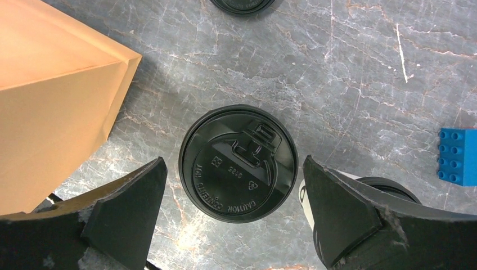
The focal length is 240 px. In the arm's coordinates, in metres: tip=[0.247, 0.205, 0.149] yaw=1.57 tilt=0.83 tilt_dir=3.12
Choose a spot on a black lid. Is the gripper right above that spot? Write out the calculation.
Black lid: pixel (238, 163)
Going straight down, the gripper lands at: (234, 156)
Error right in the picture ~ 0.003 m
Error up in the picture ~ -0.004 m
Picture right, in the arm's axes = (cos(yaw), sin(yaw)) = (cos(1.57), sin(1.57)) = (0.001, 1.000)
Picture up, in the arm's axes = (-sin(yaw), cos(yaw)) = (-1.000, 0.001)
Move = error right * picture right + error up * picture up = 0.003 * (0.001, 1.000) + (-0.004) * (-1.000, 0.001) = (0.004, 0.003) m
New position = tip + move = (0.247, 0.205) + (0.004, 0.003) = (0.251, 0.208) m
Distance to move = sqrt(0.004**2 + 0.003**2) = 0.005 m
Lined up (within 0.02 m)? 0.005 < 0.02, so yes
